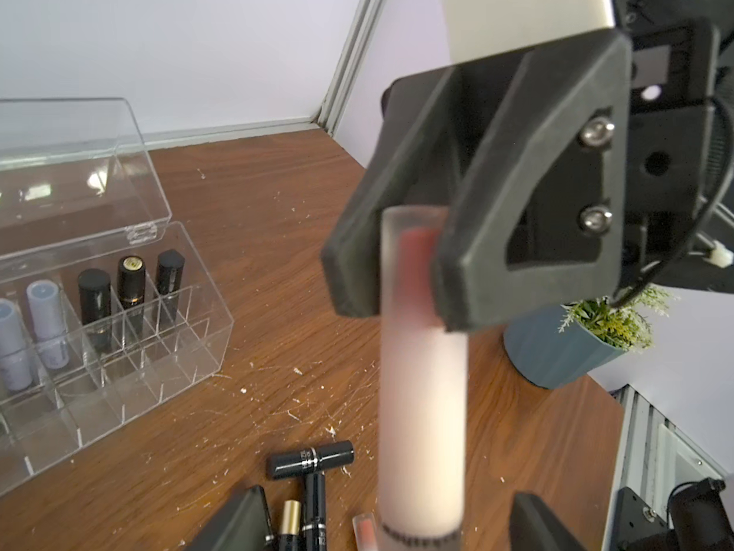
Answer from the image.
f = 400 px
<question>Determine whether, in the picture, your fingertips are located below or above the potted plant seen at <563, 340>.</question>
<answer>Below</answer>
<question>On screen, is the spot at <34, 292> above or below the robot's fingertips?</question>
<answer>Above</answer>
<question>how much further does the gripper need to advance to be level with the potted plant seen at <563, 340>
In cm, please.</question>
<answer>34 centimetres</answer>
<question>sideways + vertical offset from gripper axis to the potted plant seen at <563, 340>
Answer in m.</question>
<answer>Right by 0.22 metres, down by 0.20 metres</answer>
